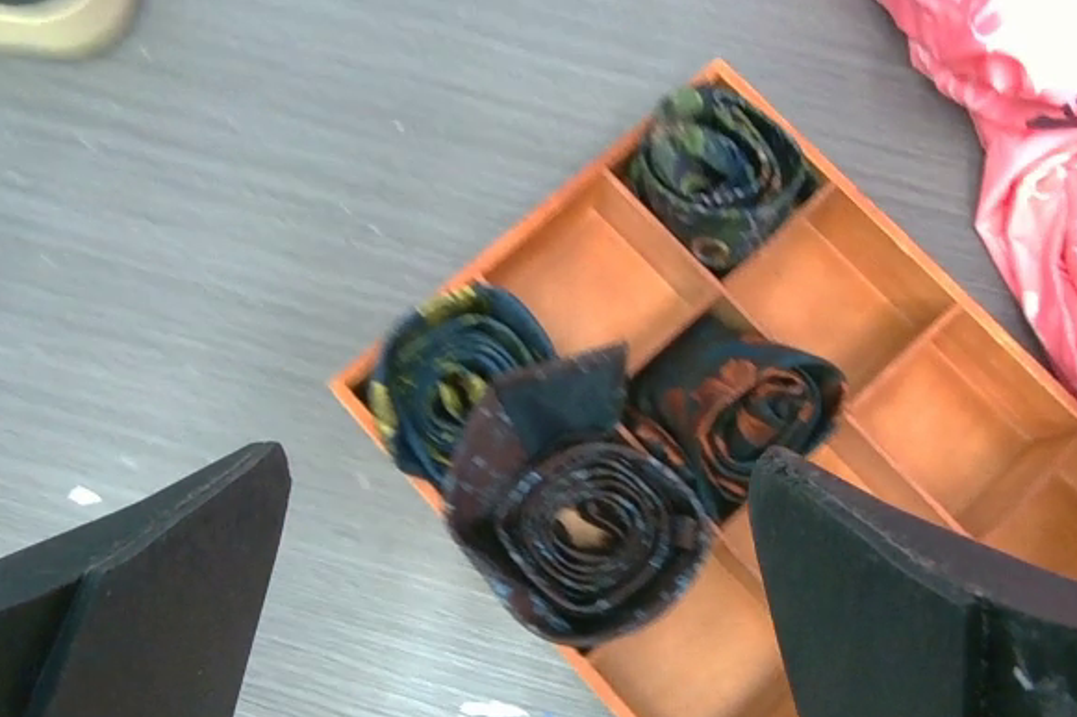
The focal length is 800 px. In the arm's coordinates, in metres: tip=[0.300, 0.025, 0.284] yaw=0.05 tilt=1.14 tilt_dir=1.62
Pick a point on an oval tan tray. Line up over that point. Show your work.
Oval tan tray: pixel (71, 26)
Where the gripper would land: (514, 534)
Offset right in the image ≈ -0.243 m
Offset up in the image ≈ 0.272 m
Image right, in the arm's axes = (cos(yaw), sin(yaw)) = (cos(0.05), sin(0.05)) = (0.999, 0.050)
Image up, in the arm's axes = (-sin(yaw), cos(yaw)) = (-0.050, 0.999)
Move = offset right × image right + offset up × image up = -0.243 × (0.999, 0.050) + 0.272 × (-0.050, 0.999) = (-0.256, 0.260) m
Target = tip + move = (0.300, 0.025) + (-0.256, 0.260) = (0.044, 0.285) m
Length of the move = √((-0.256)² + 0.260²) = 0.365 m
Lined up already (within 0.02 m)? 0.365 ≥ 0.02, so no
